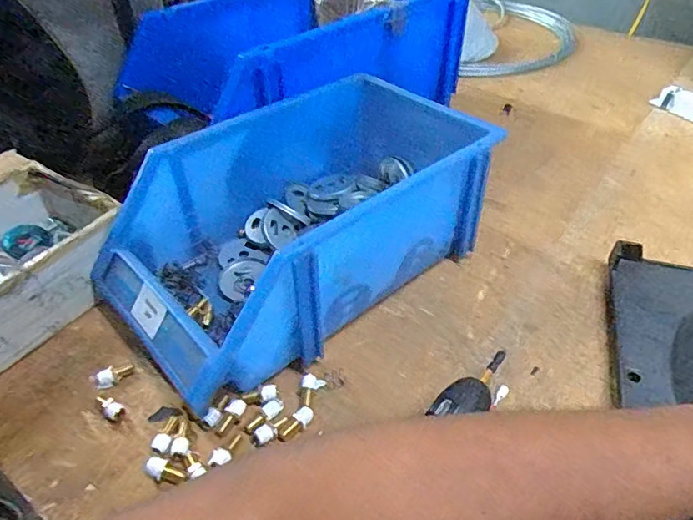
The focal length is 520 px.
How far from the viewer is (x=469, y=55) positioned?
3.068 feet

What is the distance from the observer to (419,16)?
64.2 cm

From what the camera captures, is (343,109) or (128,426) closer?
(128,426)

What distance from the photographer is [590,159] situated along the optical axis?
26.80 inches

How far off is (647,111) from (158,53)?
0.704 m

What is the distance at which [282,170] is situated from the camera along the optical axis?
54.4 centimetres

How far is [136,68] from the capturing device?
59.8 centimetres

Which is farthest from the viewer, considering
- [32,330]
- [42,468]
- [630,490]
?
[32,330]

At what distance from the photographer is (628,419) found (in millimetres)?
255

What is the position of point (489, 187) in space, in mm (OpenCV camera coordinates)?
(172, -87, 620)

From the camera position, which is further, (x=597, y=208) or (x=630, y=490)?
(x=597, y=208)

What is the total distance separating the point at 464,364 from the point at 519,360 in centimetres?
4.5

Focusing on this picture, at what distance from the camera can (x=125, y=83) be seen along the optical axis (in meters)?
0.590

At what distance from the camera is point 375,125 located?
568 mm

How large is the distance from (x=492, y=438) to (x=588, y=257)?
0.348 meters

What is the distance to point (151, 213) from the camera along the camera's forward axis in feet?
1.532

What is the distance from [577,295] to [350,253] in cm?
24.1

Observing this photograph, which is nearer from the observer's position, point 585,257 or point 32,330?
point 32,330

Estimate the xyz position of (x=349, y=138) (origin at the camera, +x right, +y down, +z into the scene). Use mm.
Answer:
(3, -135, 571)

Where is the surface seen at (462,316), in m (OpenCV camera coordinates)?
(0.107, 0.052, 0.475)

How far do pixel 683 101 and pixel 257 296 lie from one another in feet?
2.448

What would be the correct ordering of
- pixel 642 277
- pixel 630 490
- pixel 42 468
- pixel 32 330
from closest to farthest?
pixel 630 490 < pixel 42 468 < pixel 32 330 < pixel 642 277

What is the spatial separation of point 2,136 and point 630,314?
0.926 metres
